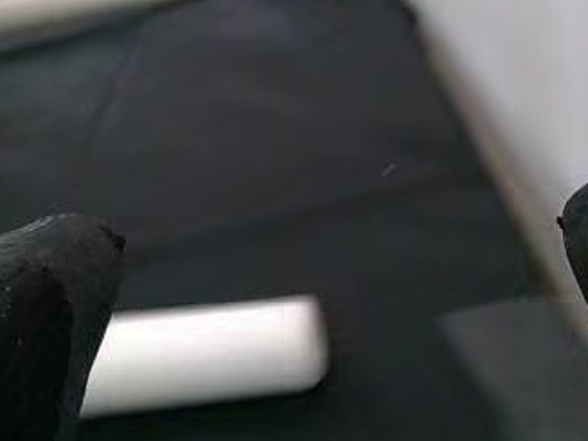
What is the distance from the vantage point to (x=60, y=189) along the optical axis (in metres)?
0.429

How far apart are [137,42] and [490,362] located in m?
0.535

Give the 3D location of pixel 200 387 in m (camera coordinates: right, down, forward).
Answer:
(-0.031, 0.054, 0.243)

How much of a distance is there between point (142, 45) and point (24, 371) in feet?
2.096

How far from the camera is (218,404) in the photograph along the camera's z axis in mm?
251

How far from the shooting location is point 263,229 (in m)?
0.338

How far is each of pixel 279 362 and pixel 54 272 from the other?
16.9 cm

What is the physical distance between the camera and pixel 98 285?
90 millimetres

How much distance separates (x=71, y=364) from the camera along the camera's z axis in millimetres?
82

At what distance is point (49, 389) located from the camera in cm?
7.7

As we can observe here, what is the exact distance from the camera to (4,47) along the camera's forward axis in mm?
768

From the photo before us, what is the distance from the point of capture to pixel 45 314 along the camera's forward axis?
76mm

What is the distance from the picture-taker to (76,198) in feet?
1.349

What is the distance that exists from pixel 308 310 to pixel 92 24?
24.29 inches

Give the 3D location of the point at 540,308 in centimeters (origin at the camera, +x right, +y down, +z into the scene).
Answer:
(8.6, 3.0, 26.1)

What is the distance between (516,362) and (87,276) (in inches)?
7.35

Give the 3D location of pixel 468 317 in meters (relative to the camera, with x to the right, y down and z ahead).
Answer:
(0.062, 0.034, 0.264)
